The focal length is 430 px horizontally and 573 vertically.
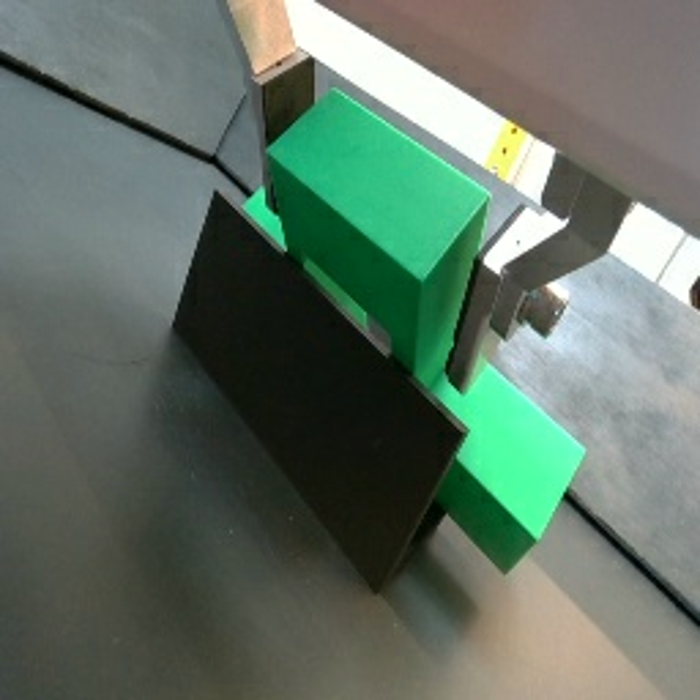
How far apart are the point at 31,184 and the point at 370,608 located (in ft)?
0.71

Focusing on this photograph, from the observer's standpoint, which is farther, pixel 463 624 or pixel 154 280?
pixel 154 280

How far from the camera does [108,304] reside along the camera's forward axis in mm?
170

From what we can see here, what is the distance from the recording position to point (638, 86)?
7.1 cm

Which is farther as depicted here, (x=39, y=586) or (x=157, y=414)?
(x=157, y=414)

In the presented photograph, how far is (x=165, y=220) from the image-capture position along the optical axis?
27.6 cm

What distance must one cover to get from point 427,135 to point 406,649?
0.46m

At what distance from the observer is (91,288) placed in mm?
171

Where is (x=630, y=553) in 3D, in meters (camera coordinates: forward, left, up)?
(0.297, -0.202, -0.105)

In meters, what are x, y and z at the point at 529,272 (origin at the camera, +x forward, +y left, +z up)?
(0.122, -0.054, 0.017)

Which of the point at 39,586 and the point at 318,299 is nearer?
the point at 39,586

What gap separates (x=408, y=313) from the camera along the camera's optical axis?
0.382 feet

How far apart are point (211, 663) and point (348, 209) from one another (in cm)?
9.0

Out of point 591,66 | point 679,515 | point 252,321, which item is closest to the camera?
point 591,66

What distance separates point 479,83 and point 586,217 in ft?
0.14

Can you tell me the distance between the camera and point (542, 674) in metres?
0.15

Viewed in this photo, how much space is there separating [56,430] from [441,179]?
12.7 cm

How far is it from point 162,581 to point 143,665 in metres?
0.02

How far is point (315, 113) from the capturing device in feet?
0.61

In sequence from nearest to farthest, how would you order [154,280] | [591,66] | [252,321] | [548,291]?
[591,66] → [548,291] → [252,321] → [154,280]

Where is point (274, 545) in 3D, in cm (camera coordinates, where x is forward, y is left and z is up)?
(12.6, 2.0, -4.3)

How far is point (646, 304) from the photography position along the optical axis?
1.256 ft

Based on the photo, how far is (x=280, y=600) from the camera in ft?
0.37
